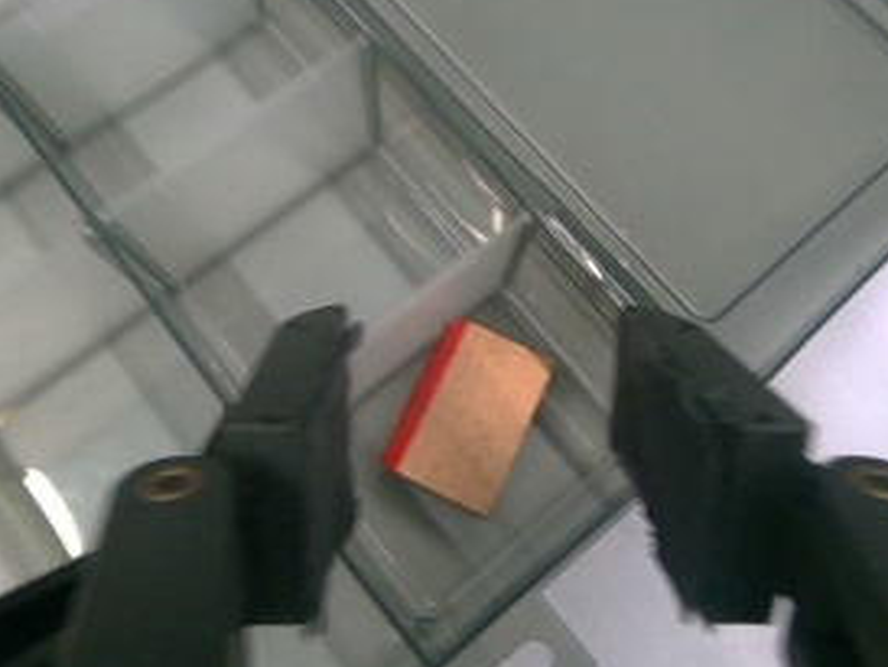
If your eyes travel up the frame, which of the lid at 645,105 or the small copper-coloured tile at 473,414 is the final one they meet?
the lid

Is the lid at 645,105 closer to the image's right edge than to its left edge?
yes

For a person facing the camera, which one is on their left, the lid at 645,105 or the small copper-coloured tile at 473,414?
the lid

